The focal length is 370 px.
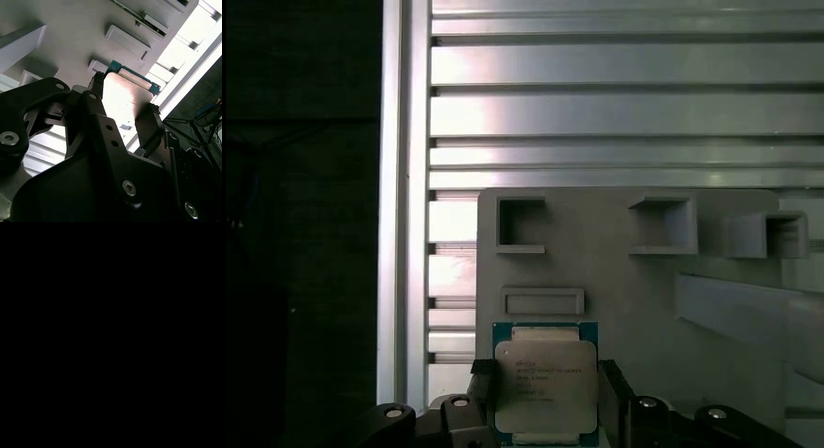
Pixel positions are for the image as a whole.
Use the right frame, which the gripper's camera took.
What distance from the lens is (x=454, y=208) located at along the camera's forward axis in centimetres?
27.6

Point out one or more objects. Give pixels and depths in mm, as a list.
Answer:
- flat grey plastic holder (646, 299): 262 mm
- small flat square cpu (545, 374): 152 mm

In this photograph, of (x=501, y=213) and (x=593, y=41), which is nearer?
(x=501, y=213)

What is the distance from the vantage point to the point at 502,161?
0.278 metres

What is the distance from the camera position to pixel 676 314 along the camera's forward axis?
26.1 centimetres

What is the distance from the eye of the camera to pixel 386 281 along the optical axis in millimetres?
273

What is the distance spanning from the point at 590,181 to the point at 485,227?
84 mm

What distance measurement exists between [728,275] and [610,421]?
0.183 m

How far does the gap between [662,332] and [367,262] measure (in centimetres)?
101.7

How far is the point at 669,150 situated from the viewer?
27.6 cm

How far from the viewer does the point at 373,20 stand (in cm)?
114.5

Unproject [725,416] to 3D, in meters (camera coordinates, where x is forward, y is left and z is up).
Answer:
(0.103, -0.057, -0.053)

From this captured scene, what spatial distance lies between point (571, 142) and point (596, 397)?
18.5 centimetres

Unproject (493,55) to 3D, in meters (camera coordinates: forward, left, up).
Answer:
(0.282, 0.023, 0.133)

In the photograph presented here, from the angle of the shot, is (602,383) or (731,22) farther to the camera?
(731,22)

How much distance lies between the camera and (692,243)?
225 millimetres

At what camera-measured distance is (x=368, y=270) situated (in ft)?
3.622
